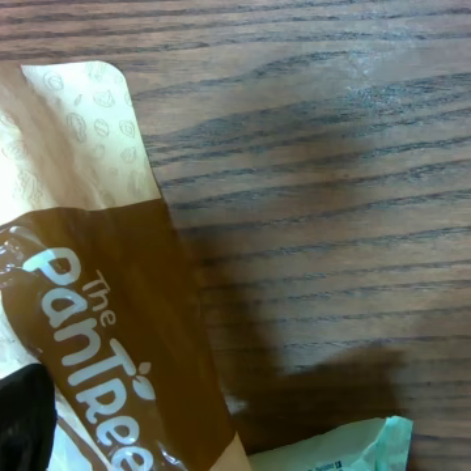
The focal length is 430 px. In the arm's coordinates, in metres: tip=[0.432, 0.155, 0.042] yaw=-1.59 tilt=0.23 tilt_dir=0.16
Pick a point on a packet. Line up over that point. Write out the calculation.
Packet: at (29, 272)
Going straight down, the gripper lands at: (286, 310)
Offset right in the image ≈ -0.053 m
Offset up in the image ≈ 0.027 m
Image right, in the arm's axes = (cos(yaw), sin(yaw)) = (cos(-1.59), sin(-1.59)) = (-0.019, -1.000)
Image up, in the arm's axes = (-sin(yaw), cos(yaw)) = (1.000, -0.019)
Move = offset right × image right + offset up × image up = -0.053 × (-0.019, -1.000) + 0.027 × (1.000, -0.019) = (0.028, 0.052) m
Target = tip + move = (0.432, 0.155) + (0.028, 0.052) = (0.460, 0.207) m
Length of the move = √(0.028² + 0.052²) = 0.059 m
Lined up before the move (within 0.02 m)? 0.059 ≥ 0.02, so no
